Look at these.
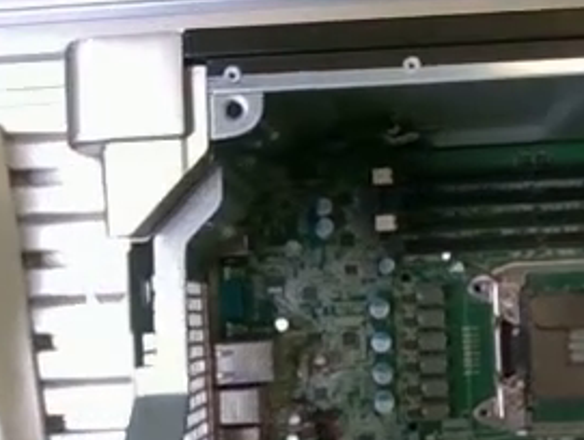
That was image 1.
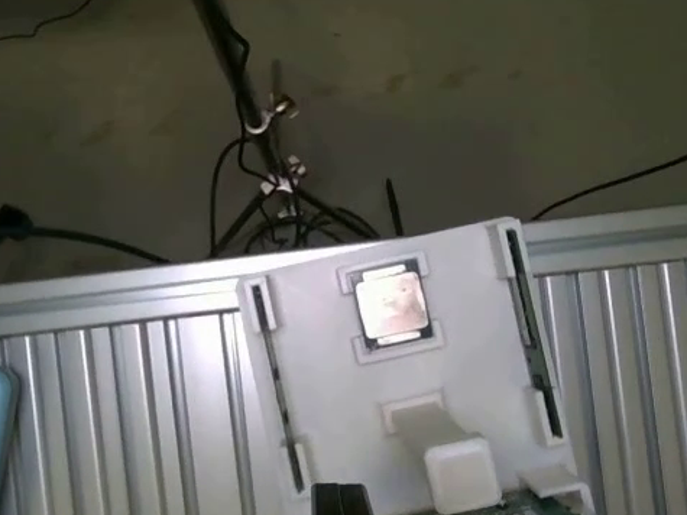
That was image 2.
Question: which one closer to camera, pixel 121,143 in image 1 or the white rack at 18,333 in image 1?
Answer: pixel 121,143 in image 1

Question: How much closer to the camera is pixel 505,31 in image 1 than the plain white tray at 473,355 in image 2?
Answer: 15.2 centimetres

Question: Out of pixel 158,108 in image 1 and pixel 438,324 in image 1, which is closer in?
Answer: pixel 158,108 in image 1

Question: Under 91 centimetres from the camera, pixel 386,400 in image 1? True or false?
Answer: true

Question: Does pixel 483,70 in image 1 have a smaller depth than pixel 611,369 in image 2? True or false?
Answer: true

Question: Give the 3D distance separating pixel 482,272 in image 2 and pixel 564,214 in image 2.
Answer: around 96.5 centimetres

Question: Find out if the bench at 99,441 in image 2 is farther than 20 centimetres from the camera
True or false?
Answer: true

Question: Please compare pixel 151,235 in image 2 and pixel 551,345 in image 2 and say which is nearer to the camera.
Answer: pixel 551,345 in image 2

